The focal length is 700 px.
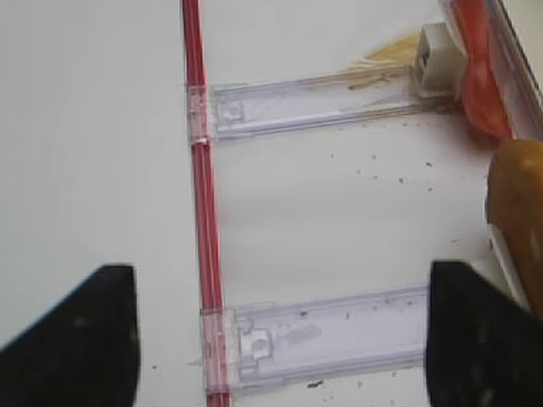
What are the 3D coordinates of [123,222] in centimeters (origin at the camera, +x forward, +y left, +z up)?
(34.5, 7.3, -0.9)

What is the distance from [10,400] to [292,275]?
0.258m

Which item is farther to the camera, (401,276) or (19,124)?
(19,124)

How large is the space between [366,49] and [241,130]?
89 millimetres

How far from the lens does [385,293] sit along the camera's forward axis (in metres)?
0.324

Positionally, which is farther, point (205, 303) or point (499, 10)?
point (499, 10)

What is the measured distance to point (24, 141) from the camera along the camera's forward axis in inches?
14.56

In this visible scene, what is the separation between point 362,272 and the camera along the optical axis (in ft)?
1.084

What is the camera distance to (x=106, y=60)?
0.393 m

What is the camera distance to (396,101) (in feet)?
1.218

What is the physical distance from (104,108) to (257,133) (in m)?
0.084

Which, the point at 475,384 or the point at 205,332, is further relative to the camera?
the point at 205,332

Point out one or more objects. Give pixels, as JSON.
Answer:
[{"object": "clear holder rail", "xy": [318, 332]}]

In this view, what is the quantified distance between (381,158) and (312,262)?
67 mm

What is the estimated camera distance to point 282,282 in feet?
1.083

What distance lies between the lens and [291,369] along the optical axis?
0.310m

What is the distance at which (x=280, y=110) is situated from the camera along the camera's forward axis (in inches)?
14.70

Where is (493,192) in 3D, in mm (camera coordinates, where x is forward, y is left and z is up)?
(290, -92, 5)
